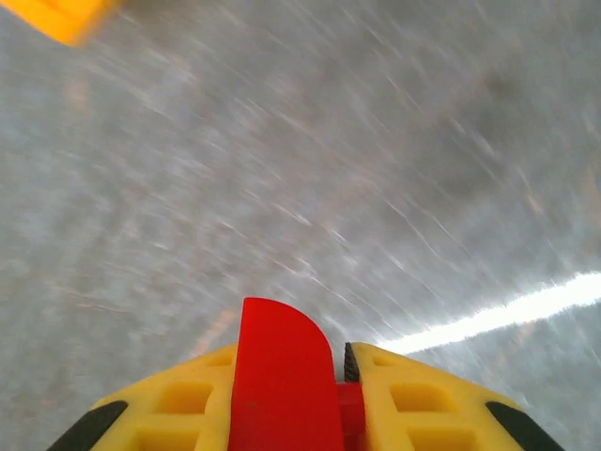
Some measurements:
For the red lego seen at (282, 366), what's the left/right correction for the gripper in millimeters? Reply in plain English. Around 4 mm left.
